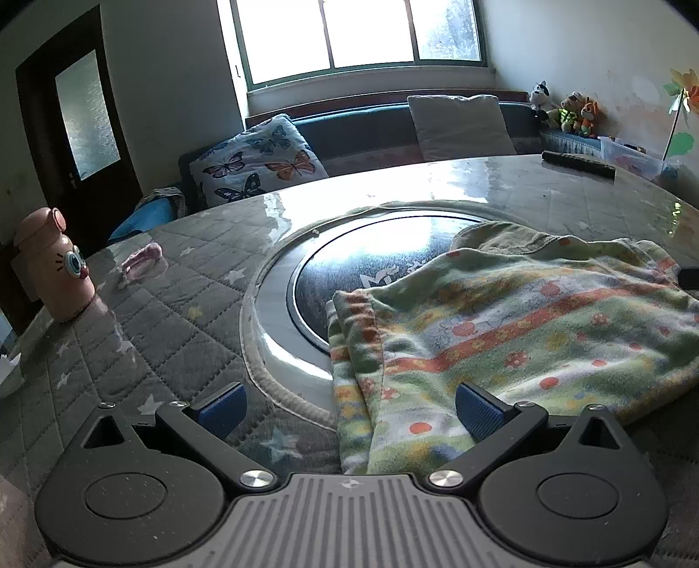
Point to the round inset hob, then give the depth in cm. (350, 262), 30.1 cm
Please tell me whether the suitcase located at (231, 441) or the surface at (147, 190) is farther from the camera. no suitcase visible
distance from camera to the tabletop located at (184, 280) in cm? 32.5 cm
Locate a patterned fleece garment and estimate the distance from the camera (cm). (503, 332), 17.4 cm
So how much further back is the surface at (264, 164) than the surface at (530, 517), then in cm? 139.6 cm
